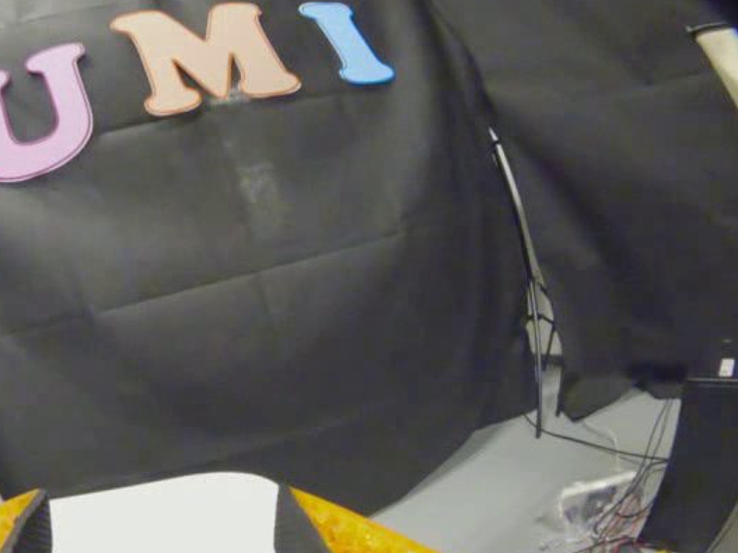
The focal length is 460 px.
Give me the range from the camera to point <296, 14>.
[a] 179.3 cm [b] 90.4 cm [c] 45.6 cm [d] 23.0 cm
b
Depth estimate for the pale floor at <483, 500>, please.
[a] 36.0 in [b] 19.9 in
a
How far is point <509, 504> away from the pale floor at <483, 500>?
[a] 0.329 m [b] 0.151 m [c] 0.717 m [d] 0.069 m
d
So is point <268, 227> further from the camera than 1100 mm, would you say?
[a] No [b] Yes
a
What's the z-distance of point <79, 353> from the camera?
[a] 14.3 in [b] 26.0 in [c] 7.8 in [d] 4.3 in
b
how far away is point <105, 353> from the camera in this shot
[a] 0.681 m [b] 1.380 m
a
